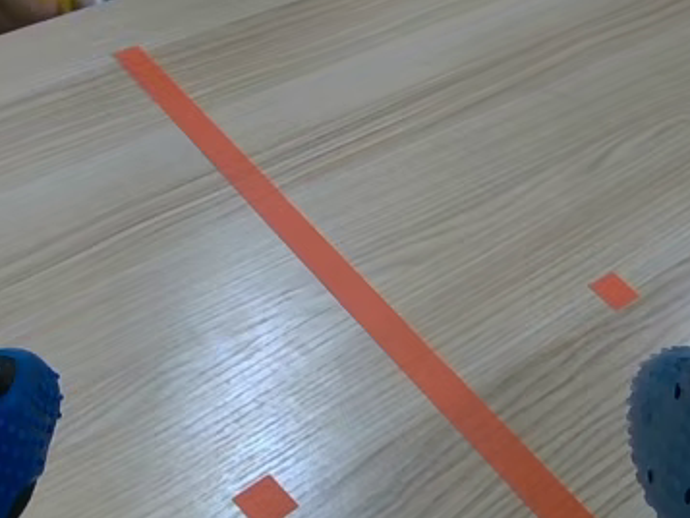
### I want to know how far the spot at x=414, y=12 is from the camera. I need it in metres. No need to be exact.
0.57 metres

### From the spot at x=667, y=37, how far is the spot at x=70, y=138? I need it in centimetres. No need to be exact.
41 centimetres

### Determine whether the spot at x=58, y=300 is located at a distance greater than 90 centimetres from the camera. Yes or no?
no

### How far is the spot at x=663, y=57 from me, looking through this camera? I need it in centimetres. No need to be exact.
55 centimetres

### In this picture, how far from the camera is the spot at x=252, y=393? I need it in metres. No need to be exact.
0.34 metres

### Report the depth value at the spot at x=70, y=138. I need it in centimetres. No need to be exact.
45 centimetres

